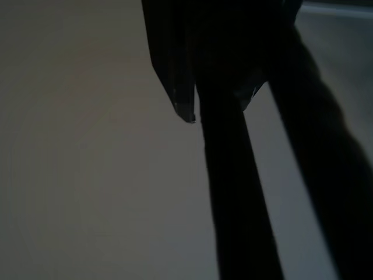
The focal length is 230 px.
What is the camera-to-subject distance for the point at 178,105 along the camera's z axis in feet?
0.29

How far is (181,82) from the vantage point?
0.08 metres

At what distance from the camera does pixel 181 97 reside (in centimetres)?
8.2
